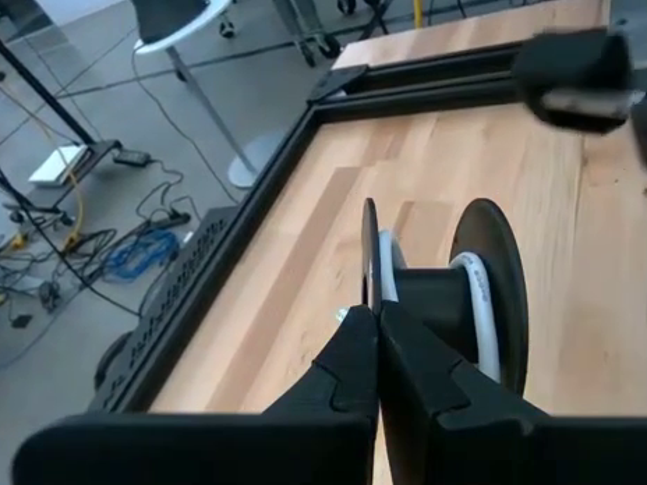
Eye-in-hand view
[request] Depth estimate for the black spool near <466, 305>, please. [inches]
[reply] I'd say 4.7 in.
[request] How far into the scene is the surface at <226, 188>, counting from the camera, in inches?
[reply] It's roughly 78.4 in from the lens.
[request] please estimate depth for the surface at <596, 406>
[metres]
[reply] 0.222 m or so.
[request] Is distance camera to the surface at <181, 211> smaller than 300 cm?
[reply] yes
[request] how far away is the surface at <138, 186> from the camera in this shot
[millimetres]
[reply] 2353 mm, roughly.
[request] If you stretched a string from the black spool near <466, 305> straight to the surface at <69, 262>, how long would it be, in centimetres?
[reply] About 234.6 cm, straight-line.
